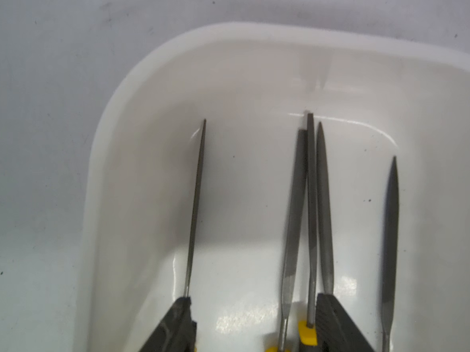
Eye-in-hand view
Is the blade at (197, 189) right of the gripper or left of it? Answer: left
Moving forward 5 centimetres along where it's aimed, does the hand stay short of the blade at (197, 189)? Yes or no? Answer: Yes.
